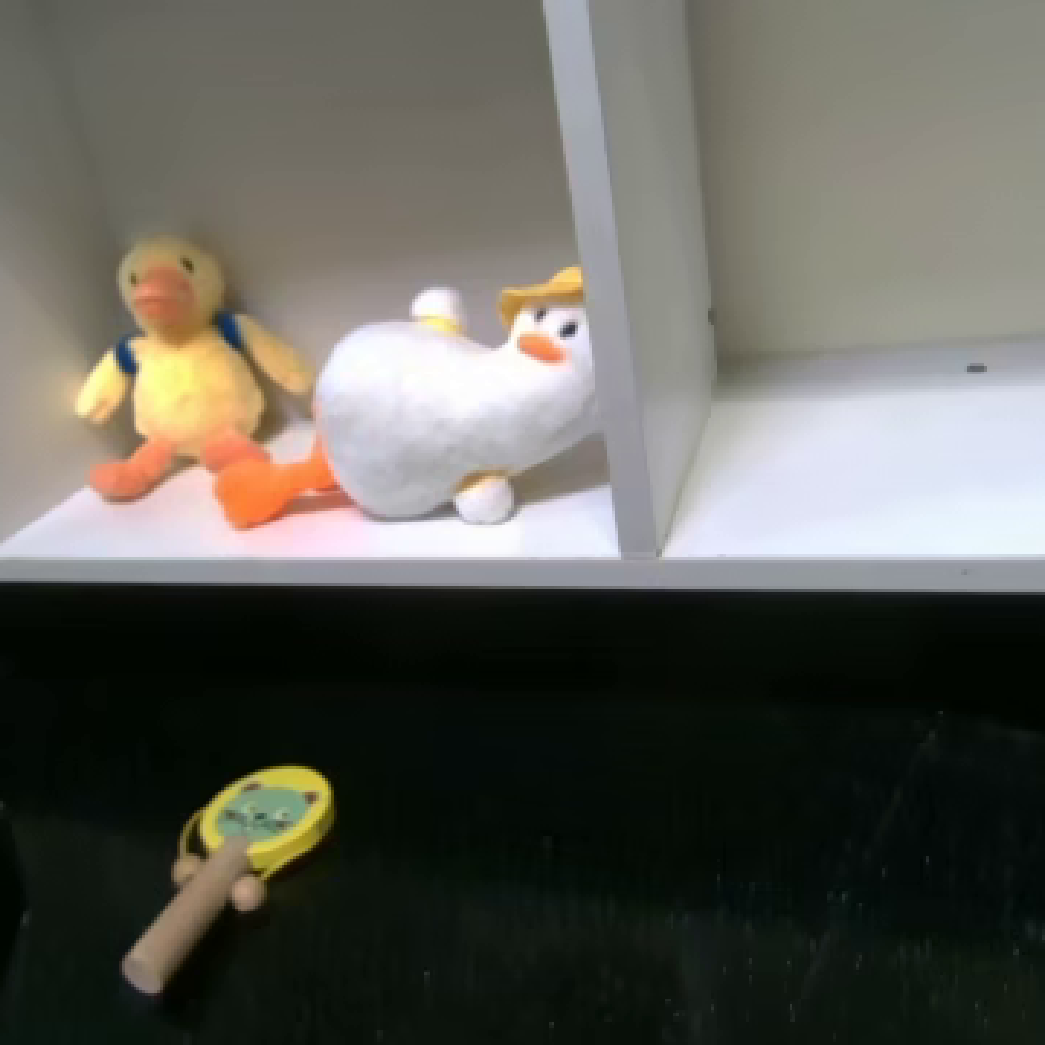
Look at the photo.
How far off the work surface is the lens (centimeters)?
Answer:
It's 24.5 cm up.
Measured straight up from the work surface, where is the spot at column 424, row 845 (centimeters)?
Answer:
Its height is 0.0 cm.
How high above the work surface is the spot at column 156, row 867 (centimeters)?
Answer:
Its height is 0.0 cm.
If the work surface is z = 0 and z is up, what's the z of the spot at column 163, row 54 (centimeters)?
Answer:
It's 27.5 cm up.
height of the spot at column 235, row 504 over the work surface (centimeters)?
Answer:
It's 9.6 cm up.
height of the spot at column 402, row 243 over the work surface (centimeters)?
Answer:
Its height is 16.9 cm.
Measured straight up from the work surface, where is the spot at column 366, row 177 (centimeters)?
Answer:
Its height is 20.2 cm.
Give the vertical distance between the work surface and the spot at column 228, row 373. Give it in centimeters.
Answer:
Its height is 12.8 cm.
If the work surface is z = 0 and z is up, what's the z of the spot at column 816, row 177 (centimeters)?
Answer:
It's 16.7 cm up.
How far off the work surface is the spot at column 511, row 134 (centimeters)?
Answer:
Its height is 21.0 cm.
